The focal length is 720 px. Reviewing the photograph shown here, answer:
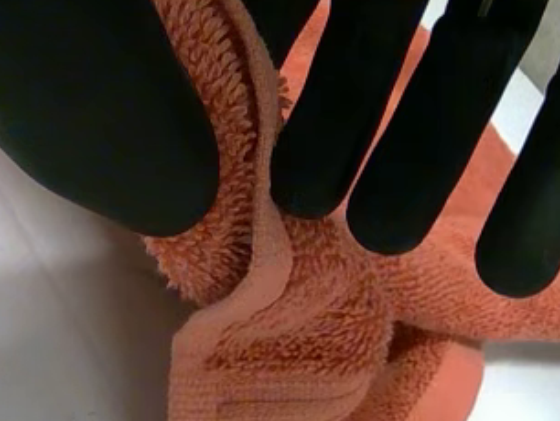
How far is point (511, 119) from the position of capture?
0.514 meters

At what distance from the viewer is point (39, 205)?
190 millimetres

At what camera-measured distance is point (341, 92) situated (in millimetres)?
132

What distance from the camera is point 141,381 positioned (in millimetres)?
171

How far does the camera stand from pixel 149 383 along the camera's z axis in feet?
0.565

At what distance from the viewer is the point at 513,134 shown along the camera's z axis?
49.3 centimetres

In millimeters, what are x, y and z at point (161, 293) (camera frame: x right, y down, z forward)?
(-32, 23, 193)

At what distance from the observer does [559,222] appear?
0.122 meters

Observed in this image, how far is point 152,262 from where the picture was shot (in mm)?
199

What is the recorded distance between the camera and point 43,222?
0.612ft
